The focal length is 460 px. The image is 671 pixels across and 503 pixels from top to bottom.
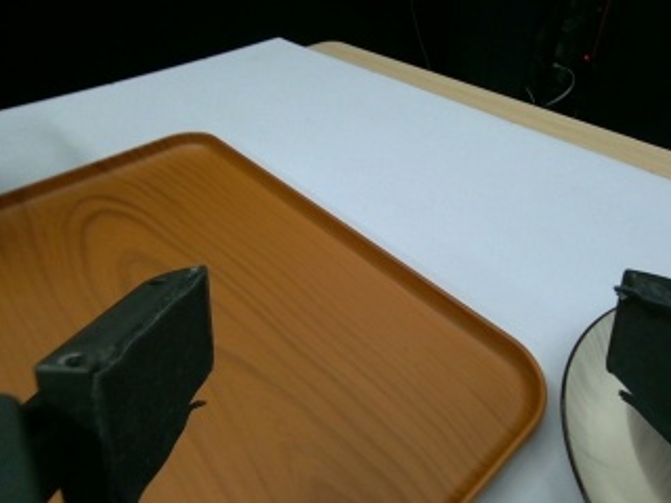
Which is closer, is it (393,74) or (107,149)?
(107,149)

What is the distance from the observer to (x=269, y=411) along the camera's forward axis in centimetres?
22.1

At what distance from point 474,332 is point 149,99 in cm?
46.5

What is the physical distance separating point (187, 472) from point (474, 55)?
1582mm

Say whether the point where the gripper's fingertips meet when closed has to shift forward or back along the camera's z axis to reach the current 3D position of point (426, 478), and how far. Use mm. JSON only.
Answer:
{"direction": "forward", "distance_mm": 78}

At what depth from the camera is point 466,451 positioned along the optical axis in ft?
0.65

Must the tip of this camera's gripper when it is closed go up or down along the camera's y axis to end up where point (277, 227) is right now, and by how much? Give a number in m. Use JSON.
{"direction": "up", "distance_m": 0.024}

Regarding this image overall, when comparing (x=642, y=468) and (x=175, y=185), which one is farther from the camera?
(x=175, y=185)

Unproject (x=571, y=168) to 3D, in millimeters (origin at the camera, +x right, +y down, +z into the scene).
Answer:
(199, -70, 371)

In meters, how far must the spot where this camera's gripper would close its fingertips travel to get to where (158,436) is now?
0.06

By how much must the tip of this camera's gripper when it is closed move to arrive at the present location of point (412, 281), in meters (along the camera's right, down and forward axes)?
(0.030, 0.012, 0.159)

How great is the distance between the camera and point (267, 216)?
341mm

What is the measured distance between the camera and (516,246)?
0.30m

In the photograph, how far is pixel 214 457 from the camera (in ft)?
0.68

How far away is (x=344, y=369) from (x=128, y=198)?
242 millimetres

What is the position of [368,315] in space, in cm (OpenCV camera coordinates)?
(1.9, 3.7, 26.1)

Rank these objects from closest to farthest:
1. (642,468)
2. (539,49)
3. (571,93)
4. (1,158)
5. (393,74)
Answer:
1. (642,468)
2. (1,158)
3. (393,74)
4. (539,49)
5. (571,93)

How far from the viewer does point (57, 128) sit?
0.49 meters

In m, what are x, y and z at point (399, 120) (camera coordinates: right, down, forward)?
(0.066, -0.133, 0.460)

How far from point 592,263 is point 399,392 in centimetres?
16.1

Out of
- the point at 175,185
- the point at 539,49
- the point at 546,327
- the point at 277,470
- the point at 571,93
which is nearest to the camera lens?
the point at 277,470

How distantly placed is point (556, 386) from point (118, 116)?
0.49 metres

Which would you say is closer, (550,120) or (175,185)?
(175,185)

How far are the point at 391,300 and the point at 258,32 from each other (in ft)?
3.31

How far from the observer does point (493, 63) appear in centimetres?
147.3

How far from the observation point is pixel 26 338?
26.9 centimetres

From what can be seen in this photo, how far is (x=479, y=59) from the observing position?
58.63 inches
